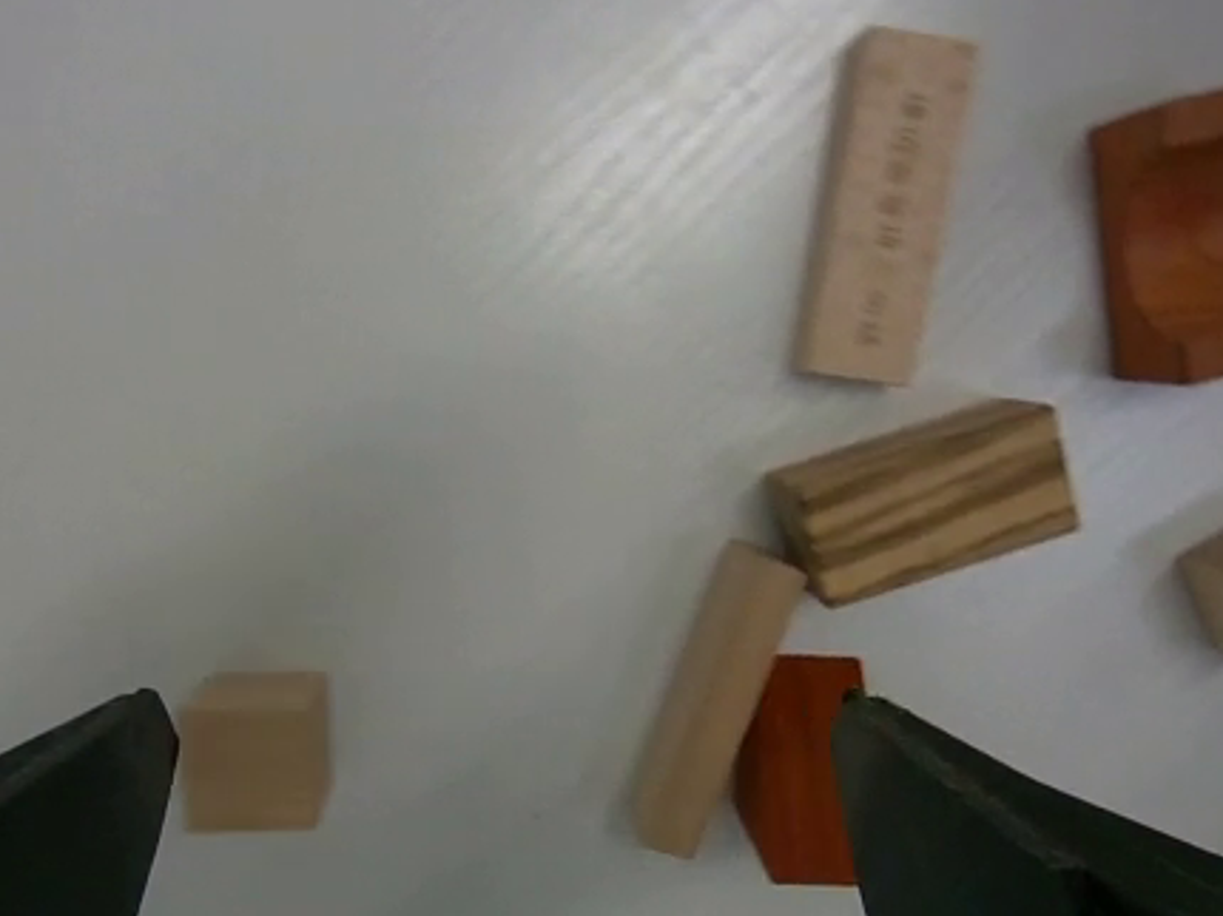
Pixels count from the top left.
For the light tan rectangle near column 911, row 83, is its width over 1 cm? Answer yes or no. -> Yes
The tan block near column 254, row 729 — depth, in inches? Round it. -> 10 in
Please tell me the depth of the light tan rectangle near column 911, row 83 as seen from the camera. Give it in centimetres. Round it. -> 24 cm
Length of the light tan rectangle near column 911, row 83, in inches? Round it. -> 3 in
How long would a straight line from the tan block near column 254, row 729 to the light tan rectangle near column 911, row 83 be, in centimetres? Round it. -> 20 cm
